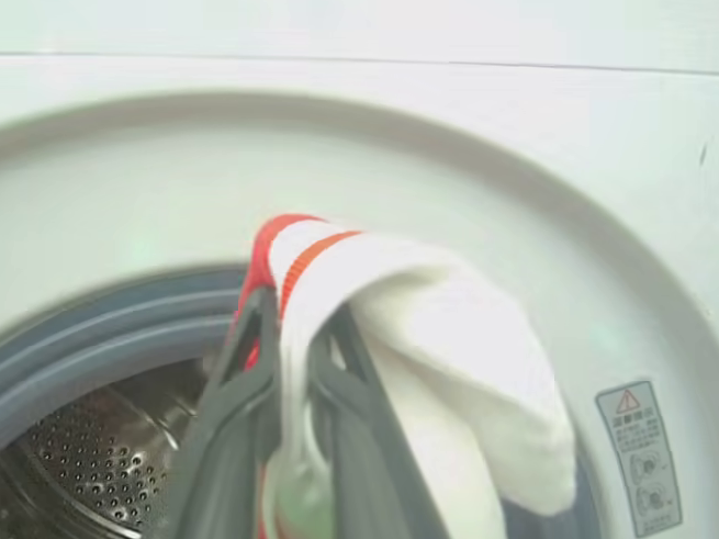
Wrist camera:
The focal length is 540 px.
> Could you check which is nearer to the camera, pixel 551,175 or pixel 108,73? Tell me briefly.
For pixel 551,175 versus pixel 108,73, closer to the camera is pixel 108,73.
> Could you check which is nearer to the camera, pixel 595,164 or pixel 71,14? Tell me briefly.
For pixel 595,164 versus pixel 71,14, closer to the camera is pixel 71,14.
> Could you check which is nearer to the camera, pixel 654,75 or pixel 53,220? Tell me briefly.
For pixel 654,75 versus pixel 53,220, closer to the camera is pixel 53,220.
